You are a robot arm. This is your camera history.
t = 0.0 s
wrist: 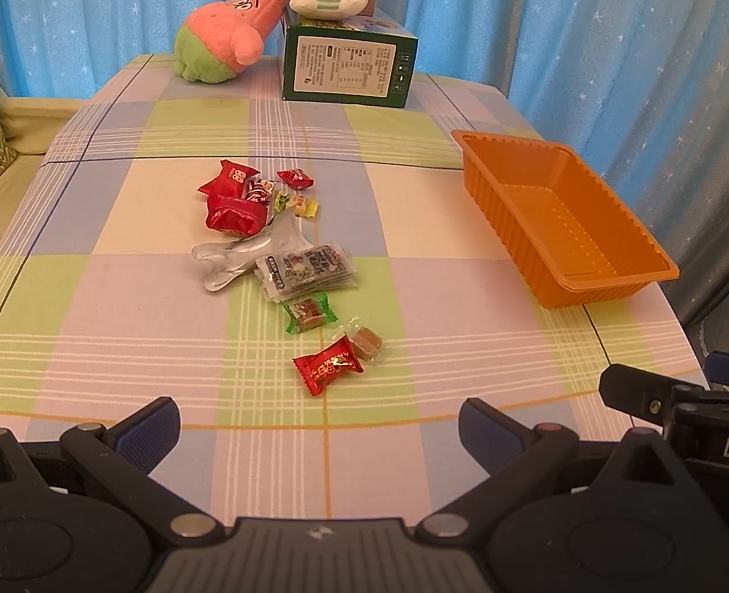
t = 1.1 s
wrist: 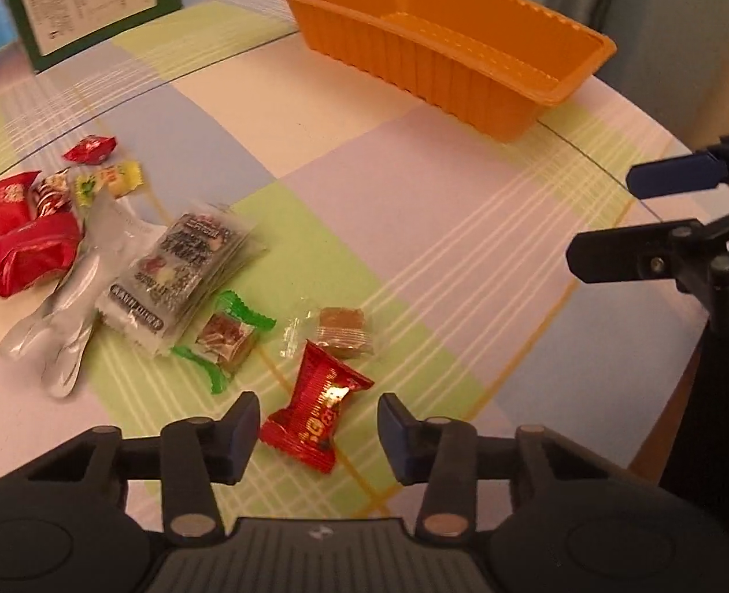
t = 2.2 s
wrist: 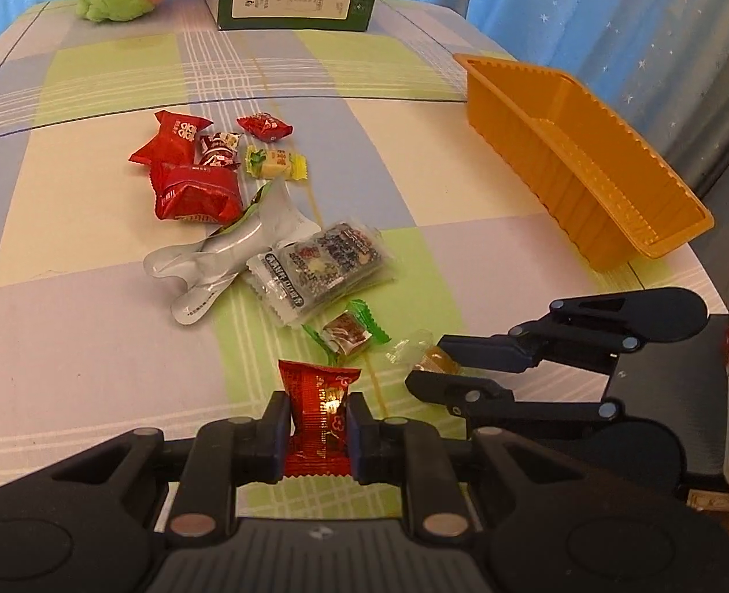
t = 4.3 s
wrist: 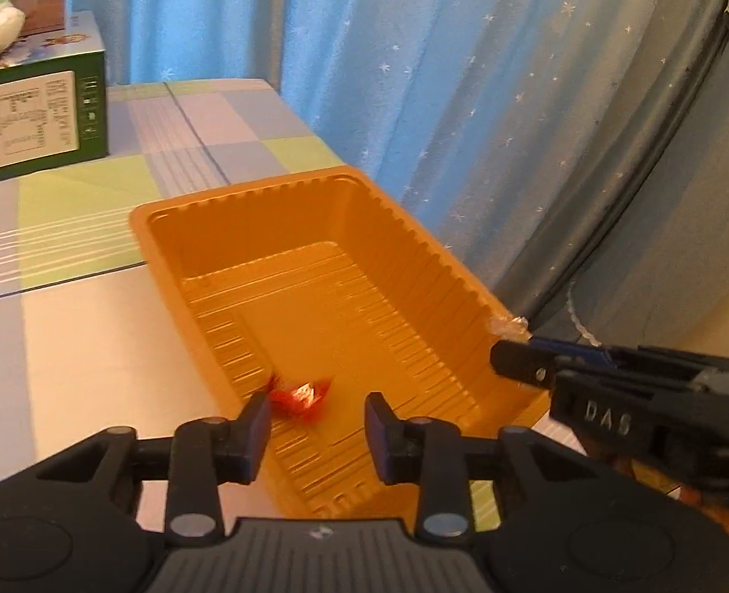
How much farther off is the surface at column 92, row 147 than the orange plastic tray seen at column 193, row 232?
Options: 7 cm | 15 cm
7 cm
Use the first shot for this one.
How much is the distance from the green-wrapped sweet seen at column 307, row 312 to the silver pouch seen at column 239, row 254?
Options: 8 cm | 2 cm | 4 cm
8 cm
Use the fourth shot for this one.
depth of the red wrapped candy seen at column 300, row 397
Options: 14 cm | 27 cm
27 cm
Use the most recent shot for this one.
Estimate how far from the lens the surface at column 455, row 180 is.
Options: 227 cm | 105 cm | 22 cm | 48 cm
105 cm
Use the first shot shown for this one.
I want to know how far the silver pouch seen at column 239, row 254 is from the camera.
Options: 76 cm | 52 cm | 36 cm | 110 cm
36 cm
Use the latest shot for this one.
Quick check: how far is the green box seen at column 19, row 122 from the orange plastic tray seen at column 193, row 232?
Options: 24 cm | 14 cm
24 cm
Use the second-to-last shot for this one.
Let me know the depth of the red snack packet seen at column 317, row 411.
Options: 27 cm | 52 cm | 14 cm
14 cm
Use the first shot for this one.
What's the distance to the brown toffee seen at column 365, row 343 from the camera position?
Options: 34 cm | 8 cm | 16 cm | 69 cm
34 cm
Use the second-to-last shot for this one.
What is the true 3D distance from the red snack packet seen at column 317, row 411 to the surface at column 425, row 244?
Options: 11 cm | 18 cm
18 cm
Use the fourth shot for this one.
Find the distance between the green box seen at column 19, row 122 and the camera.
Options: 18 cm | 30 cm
30 cm
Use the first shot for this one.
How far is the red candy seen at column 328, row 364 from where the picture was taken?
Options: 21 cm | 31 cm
31 cm
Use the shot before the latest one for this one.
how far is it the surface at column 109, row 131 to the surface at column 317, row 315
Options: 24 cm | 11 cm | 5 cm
24 cm
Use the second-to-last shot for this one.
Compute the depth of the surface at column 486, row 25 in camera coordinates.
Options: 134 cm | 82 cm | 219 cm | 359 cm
82 cm
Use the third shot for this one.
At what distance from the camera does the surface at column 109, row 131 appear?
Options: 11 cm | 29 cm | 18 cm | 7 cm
29 cm
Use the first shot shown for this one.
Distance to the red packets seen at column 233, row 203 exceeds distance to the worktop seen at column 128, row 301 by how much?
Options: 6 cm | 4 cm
6 cm
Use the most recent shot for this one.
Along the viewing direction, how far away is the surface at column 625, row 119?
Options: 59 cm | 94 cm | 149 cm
94 cm
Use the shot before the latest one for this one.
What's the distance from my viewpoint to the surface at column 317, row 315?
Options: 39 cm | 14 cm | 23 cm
23 cm
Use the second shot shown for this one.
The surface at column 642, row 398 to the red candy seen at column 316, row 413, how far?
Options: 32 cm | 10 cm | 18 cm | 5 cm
18 cm
